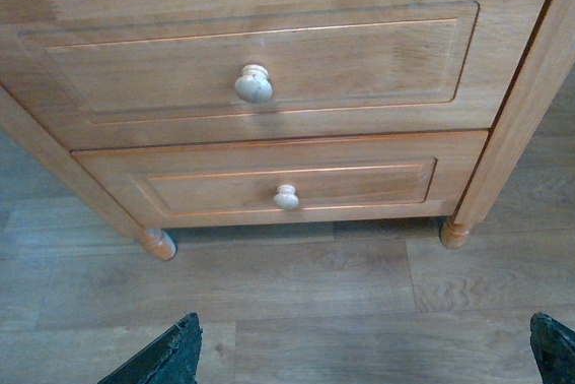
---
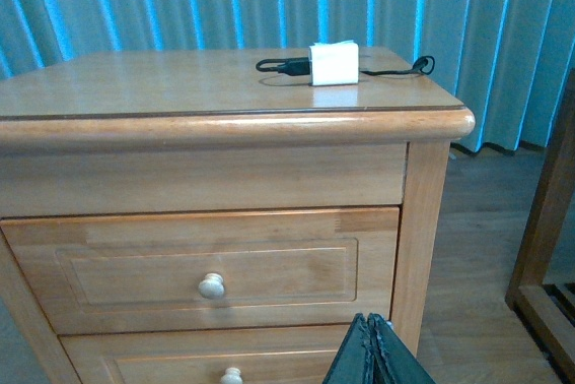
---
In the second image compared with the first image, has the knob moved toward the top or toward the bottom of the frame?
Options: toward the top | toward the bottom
toward the bottom
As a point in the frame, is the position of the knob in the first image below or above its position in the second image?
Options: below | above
above
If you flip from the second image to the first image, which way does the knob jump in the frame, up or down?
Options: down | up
up
